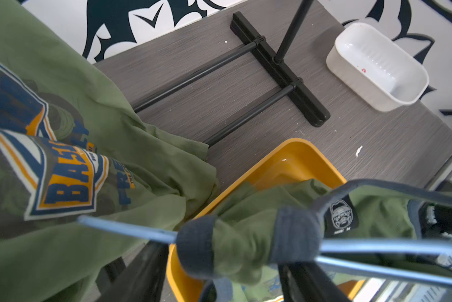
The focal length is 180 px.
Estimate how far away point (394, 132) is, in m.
0.494
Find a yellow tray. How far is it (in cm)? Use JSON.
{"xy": [296, 162], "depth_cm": 42.2}
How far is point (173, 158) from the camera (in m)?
0.345
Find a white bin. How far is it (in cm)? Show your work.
Position in the image: (384, 75)
Edges: (356, 93), (396, 44)
Apparent size = sqrt((396 - 356)^2 + (93 - 44)^2) = 63 px
Physical size: about 18.1 cm
Distance = focal length * physical size / apparent size = 180 * 18.1 / 63 = 51.7 cm
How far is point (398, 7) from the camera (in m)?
0.535
